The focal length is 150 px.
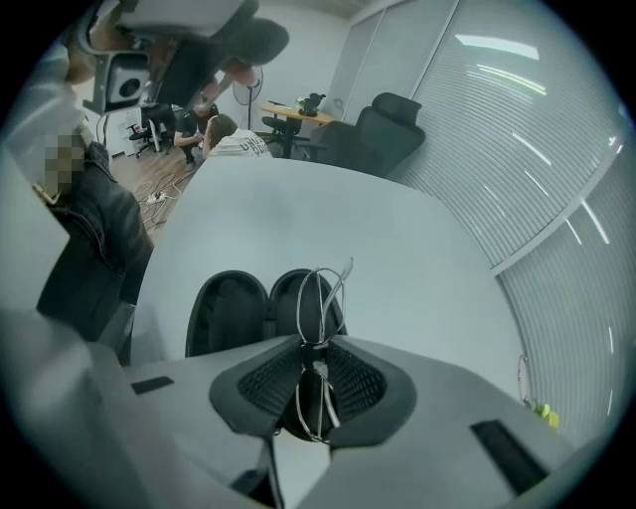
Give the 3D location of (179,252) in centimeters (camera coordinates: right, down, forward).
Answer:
(-19.2, -0.6, 16.3)

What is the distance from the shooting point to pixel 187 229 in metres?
0.185

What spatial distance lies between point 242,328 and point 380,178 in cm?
57.7

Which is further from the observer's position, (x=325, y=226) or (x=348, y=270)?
(x=325, y=226)

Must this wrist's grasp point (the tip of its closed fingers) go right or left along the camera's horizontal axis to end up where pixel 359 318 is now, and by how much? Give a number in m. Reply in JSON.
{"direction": "right", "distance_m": 0.059}

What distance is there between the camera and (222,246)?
0.617 feet

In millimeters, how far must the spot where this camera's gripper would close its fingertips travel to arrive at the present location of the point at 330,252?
142

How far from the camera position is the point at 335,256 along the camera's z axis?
0.753 feet

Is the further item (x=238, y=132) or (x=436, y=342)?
(x=238, y=132)

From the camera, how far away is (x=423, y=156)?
0.680m

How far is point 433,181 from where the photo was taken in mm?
658

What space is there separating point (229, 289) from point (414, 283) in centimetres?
28.6

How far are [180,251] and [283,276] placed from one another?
0.157m

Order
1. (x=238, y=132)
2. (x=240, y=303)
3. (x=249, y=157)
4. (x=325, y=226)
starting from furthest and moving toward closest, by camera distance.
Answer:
(x=238, y=132)
(x=249, y=157)
(x=325, y=226)
(x=240, y=303)

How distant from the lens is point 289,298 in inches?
6.08

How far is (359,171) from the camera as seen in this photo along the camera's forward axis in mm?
953

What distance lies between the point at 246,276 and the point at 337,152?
1.249 m

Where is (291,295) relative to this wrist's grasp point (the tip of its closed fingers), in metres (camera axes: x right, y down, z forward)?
(-0.022, -0.011, 0.050)

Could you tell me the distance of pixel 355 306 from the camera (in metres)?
0.191

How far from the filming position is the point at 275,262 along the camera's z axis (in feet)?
0.646

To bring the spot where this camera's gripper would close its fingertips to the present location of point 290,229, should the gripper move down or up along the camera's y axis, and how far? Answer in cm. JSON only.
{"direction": "up", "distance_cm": 9.7}

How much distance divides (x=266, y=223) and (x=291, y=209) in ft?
0.190

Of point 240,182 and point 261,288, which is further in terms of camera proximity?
point 240,182

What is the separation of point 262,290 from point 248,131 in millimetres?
1419

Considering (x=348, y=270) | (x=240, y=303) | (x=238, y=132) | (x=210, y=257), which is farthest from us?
(x=238, y=132)

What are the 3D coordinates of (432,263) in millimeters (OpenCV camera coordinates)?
(258, 17, 292)

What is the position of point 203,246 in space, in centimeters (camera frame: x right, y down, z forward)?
(-16.1, -1.5, 17.9)
